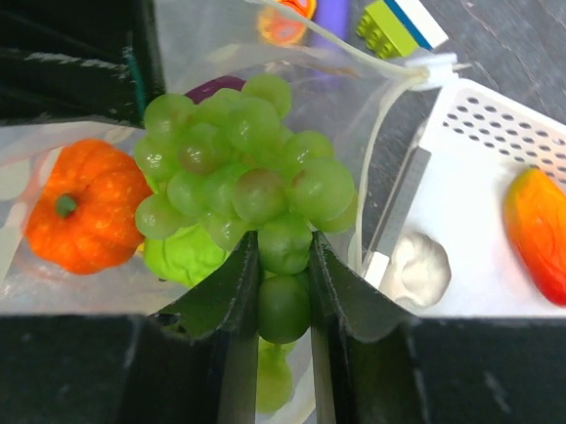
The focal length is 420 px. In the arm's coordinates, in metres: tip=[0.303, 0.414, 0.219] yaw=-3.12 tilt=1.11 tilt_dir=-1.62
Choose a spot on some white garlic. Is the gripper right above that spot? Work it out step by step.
White garlic: at (417, 268)
Where the gripper would land: (285, 238)
Error right in the image ≈ 0.130 m
Error up in the image ≈ -0.003 m
Image right, in the arm's axes = (cos(yaw), sin(yaw)) = (cos(-3.12), sin(-3.12)) = (-1.000, -0.022)
Image up, in the arm's axes = (-sin(yaw), cos(yaw)) = (0.022, -1.000)
Move = error right × image right + error up × image up = 0.130 × (-1.000, -0.022) + (-0.003) × (0.022, -1.000) = (-0.130, 0.000) m
New position = tip + move = (0.303, 0.414) + (-0.130, 0.000) = (0.173, 0.414) m
Distance to move = √((-0.130)² + 0.000²) = 0.130 m
Lined up (within 0.02 m)? 0.130 ≥ 0.02, so no
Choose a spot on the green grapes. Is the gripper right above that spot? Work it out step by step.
Green grapes: at (244, 171)
Where the gripper would land: (285, 238)
Error right in the image ≈ -0.015 m
Error up in the image ≈ 0.019 m
Image right, in the arm's axes = (cos(yaw), sin(yaw)) = (cos(-3.12), sin(-3.12)) = (-1.000, -0.022)
Image up, in the arm's axes = (-sin(yaw), cos(yaw)) = (0.022, -1.000)
Move = error right × image right + error up × image up = -0.015 × (-1.000, -0.022) + 0.019 × (0.022, -1.000) = (0.015, -0.019) m
New position = tip + move = (0.303, 0.414) + (0.015, -0.019) = (0.318, 0.395) m
Distance to move = √(0.015² + (-0.019)²) = 0.024 m
Lined up (within 0.02 m)? 0.024 ≥ 0.02, so no
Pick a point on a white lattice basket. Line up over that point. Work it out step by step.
White lattice basket: at (562, 142)
Where the gripper would land: (285, 238)
Error right in the image ≈ 0.227 m
Error up in the image ≈ 0.089 m
Image right, in the arm's axes = (cos(yaw), sin(yaw)) = (cos(-3.12), sin(-3.12)) = (-1.000, -0.022)
Image up, in the arm's axes = (-sin(yaw), cos(yaw)) = (0.022, -1.000)
Move = error right × image right + error up × image up = 0.227 × (-1.000, -0.022) + 0.089 × (0.022, -1.000) = (-0.225, -0.094) m
New position = tip + move = (0.303, 0.414) + (-0.225, -0.094) = (0.078, 0.320) m
Distance to move = √((-0.225)² + (-0.094)²) = 0.244 m
Lined up already (within 0.02 m)? 0.244 ≥ 0.02, so no
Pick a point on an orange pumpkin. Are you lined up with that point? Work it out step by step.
Orange pumpkin: at (86, 207)
Where the gripper would land: (285, 238)
Error right in the image ≈ -0.102 m
Error up in the image ≈ 0.027 m
Image right, in the arm's axes = (cos(yaw), sin(yaw)) = (cos(-3.12), sin(-3.12)) = (-1.000, -0.022)
Image up, in the arm's axes = (-sin(yaw), cos(yaw)) = (0.022, -1.000)
Move = error right × image right + error up × image up = -0.102 × (-1.000, -0.022) + 0.027 × (0.022, -1.000) = (0.103, -0.025) m
New position = tip + move = (0.303, 0.414) + (0.103, -0.025) = (0.406, 0.389) m
Distance to move = √(0.103² + (-0.025)²) = 0.106 m
Lined up (within 0.02 m)? 0.106 ≥ 0.02, so no
